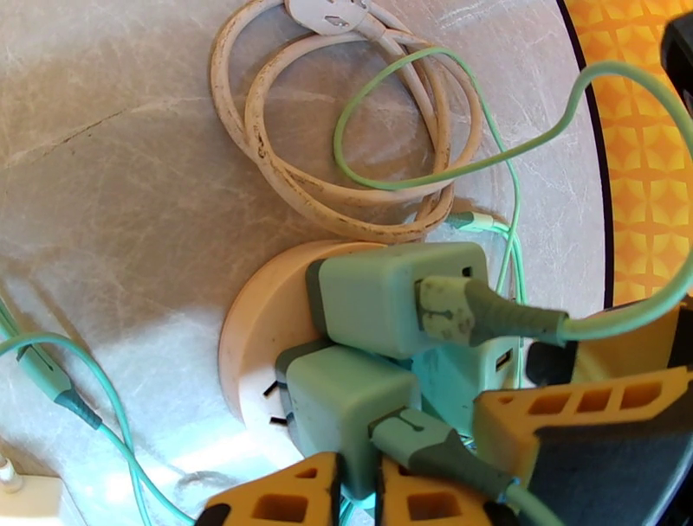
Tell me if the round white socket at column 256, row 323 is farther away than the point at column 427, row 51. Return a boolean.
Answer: False
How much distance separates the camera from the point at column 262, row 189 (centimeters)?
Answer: It's 13.7 centimeters away.
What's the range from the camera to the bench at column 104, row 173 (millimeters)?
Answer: About 102 millimeters.
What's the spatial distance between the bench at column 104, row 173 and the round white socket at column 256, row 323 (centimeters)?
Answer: It's about 7.8 centimeters.
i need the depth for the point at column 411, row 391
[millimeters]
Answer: 89 millimeters or so.
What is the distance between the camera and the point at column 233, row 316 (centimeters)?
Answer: It's about 12.8 centimeters away.
